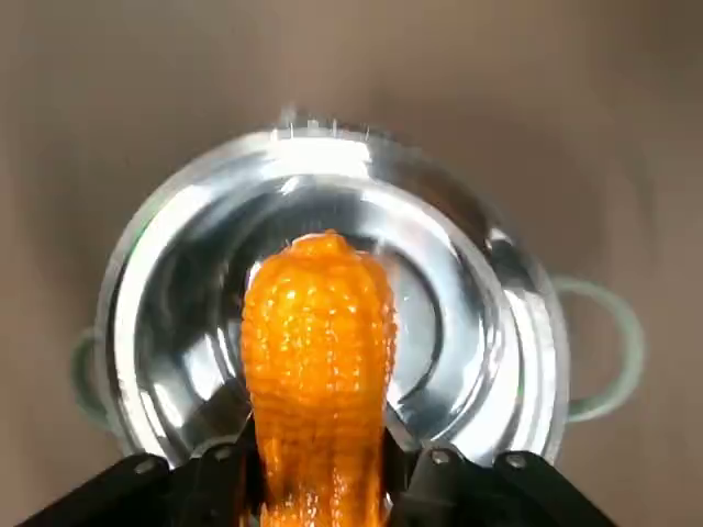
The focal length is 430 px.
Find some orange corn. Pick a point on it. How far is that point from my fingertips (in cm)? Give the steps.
Where the fingertips would meet: at (329, 414), depth ≈ 15.6 cm
Orange corn: at (320, 374), depth ≈ 11.1 cm
Forward = object depth - fingertip depth = 11.1 - 15.6 = -4.5 cm
Right of the fingertips ≈ 0.0 cm
Down from the fingertips ≈ -2.6 cm
Total distance = sqrt(forward^2 + right^2 + down^2) = sqrt((-4.5)^2 + 0.0^2 + (-2.6)^2) = 5.2 cm
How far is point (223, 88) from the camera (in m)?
0.35
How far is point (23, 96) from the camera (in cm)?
38.2
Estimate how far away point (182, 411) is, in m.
0.19
